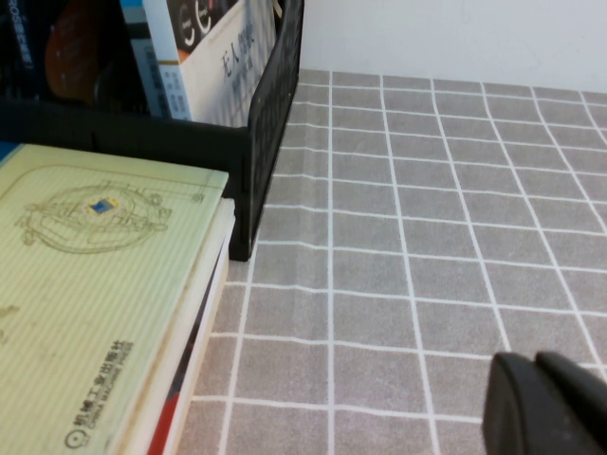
Euclidean distance the spot at pixel column 137, row 409 to the spot at pixel column 450, row 89 (cm)	46.0
the spot at pixel column 89, row 187 distance to camera (cm)	29.0
the spot at pixel column 225, row 335 distance from viewpoint (cm)	31.3
camera-to-spot at pixel column 137, row 409 distance (cm)	20.9
farther target (the spot at pixel column 450, row 89, the spot at pixel column 30, row 147)	spot at pixel column 450, row 89
the spot at pixel column 581, row 31 depth value (cm)	54.9
the spot at pixel column 299, row 36 camera distance (cm)	50.8
